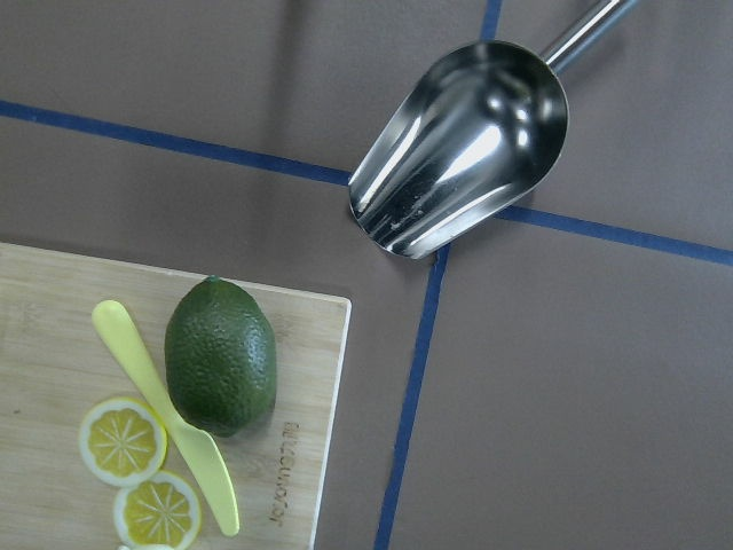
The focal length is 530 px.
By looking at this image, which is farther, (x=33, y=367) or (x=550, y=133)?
(x=33, y=367)

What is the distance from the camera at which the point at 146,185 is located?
1.176ft

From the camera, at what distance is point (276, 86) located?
358 mm

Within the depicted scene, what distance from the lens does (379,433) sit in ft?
1.21

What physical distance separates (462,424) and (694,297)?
18.5 cm

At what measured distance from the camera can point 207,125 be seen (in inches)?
14.11

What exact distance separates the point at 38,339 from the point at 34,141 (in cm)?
13.3

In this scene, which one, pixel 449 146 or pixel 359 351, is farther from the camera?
pixel 359 351

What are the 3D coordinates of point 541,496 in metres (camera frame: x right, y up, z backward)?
(0.122, -0.157, -0.372)

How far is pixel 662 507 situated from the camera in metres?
0.37

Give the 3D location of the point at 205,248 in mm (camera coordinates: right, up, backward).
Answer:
(-110, 17, -360)

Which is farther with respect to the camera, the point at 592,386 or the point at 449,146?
the point at 592,386

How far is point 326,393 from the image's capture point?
1.160ft

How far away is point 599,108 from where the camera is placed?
363 millimetres

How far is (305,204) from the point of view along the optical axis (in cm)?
36.1

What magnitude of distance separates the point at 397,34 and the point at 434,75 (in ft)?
0.19

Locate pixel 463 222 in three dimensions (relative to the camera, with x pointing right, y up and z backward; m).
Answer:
(0.062, 0.033, -0.344)

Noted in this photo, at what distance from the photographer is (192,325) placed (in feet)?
0.96

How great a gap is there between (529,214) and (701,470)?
21.9 centimetres

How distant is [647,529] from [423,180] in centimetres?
29.3

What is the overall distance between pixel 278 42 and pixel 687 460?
15.98 inches
